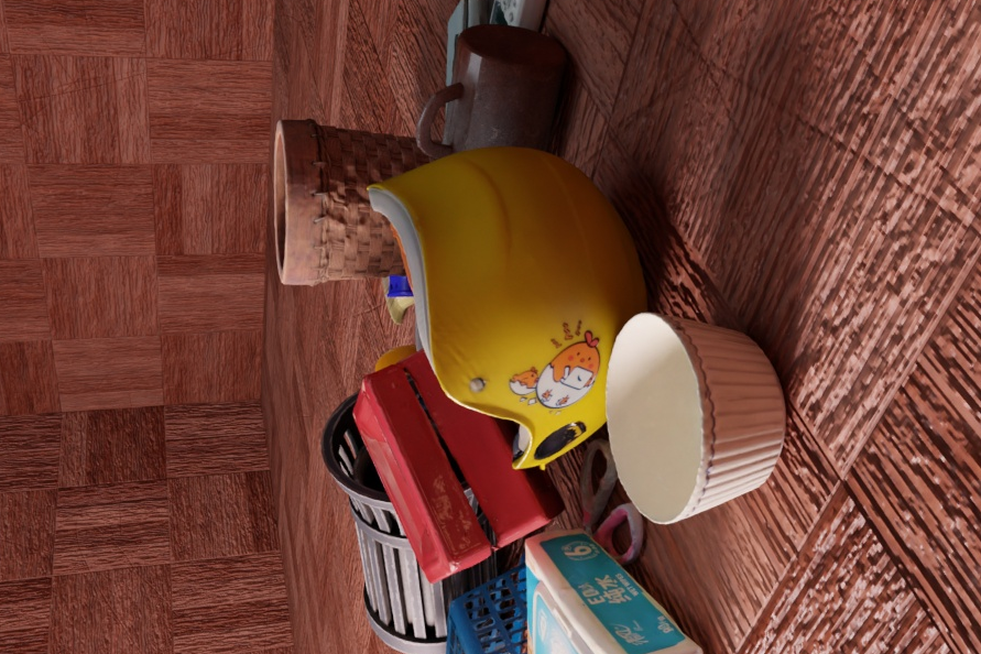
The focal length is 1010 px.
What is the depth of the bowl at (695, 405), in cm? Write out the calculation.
Opposite edges: (670, 316), (670, 524)
Actual span ≈ 11.5 cm
Apparent span = 524 - 316 = 208 px
Depth = focal length * actual span / apparent span = 1010 * 11.5 / 208 = 55.8 cm
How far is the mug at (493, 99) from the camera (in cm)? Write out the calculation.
Opposite edges: (423, 108), (559, 108)
Actual span ≈ 10.9 cm
Apparent span = 559 - 423 = 136 px
Depth = focal length * actual span / apparent span = 1010 * 10.9 / 136 = 80.9 cm
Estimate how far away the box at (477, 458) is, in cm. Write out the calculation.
Opposite edges: (405, 358), (501, 549)
Actual span ≈ 16.1 cm
Apparent span = sqrt((501 - 405)^2 + (549 - 358)^2) = 214 px
Depth = focal length * actual span / apparent span = 1010 * 16.1 / 214 = 76.0 cm
